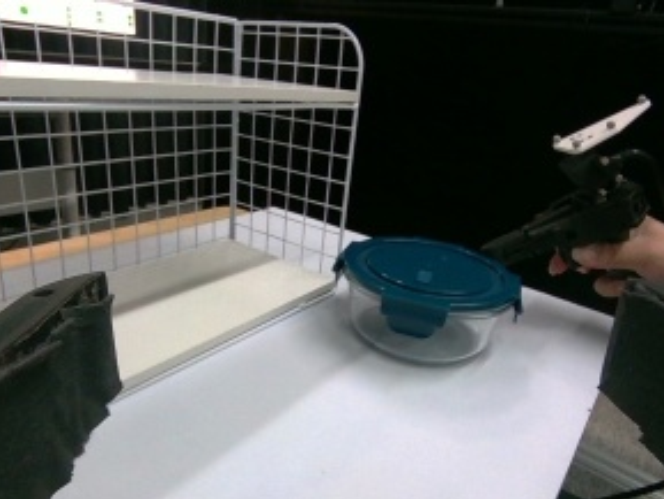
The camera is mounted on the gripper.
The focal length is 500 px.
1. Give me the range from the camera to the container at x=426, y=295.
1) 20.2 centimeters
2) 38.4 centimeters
2)
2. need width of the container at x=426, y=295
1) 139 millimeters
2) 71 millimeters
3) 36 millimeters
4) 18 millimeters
1)
